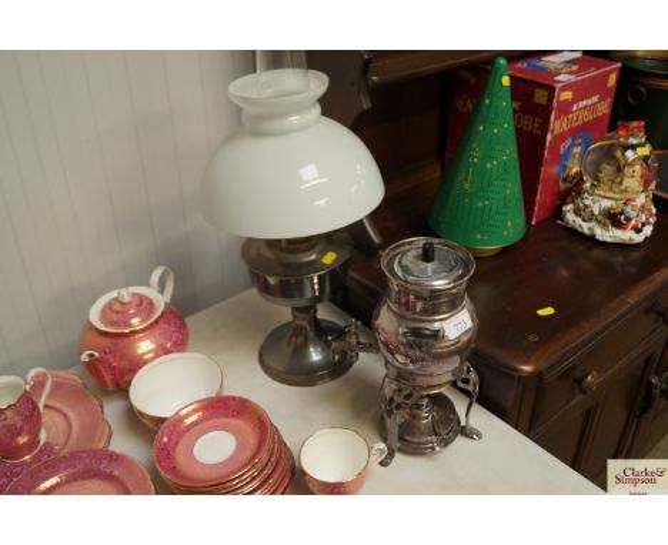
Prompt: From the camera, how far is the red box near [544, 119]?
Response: Its depth is about 4.7 feet.

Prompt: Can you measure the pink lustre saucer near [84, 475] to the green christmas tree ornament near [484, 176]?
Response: I'd say 2.3 feet.

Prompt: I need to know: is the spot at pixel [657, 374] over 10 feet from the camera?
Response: no

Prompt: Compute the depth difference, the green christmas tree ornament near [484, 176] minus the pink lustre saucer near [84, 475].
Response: 0.8 feet more distance.

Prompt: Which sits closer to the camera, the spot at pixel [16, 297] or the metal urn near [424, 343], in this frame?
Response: The closer one is the metal urn near [424, 343].

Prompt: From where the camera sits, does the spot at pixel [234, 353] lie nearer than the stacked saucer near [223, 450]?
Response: no

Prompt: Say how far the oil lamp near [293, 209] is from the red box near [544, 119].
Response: Around 1.6 feet.

